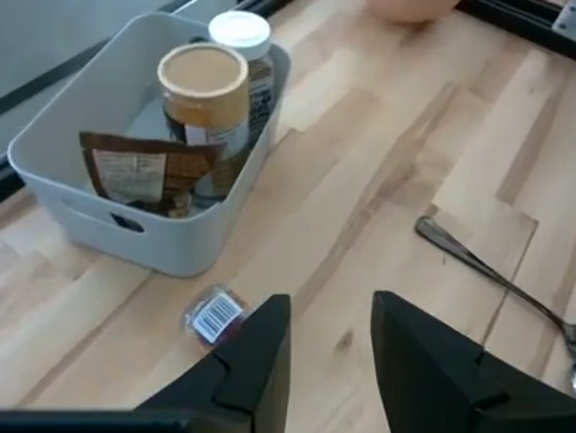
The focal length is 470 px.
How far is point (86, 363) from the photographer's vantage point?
0.970 feet

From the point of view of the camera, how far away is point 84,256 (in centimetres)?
34.1

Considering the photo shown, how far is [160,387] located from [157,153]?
0.481 feet

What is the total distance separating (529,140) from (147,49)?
377 mm

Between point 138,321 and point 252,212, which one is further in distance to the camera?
point 252,212

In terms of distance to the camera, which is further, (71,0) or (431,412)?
(71,0)

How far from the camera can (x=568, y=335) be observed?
0.337m

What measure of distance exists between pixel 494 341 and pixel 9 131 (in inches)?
68.30

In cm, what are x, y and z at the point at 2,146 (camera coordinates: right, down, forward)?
(-96.3, -23.6, 156.4)

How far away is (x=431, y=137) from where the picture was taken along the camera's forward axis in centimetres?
45.6

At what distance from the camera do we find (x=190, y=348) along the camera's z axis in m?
0.308

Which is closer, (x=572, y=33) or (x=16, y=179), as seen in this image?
(x=16, y=179)

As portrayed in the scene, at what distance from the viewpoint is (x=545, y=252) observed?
385 millimetres

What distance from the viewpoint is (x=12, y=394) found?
0.280 metres

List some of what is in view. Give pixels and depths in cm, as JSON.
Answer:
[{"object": "small barcoded packet", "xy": [214, 314], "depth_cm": 28.1}]

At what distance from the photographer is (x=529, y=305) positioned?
35.3cm

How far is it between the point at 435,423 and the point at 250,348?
0.031 m

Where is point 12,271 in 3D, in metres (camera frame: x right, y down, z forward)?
(-0.196, 0.039, 0.328)
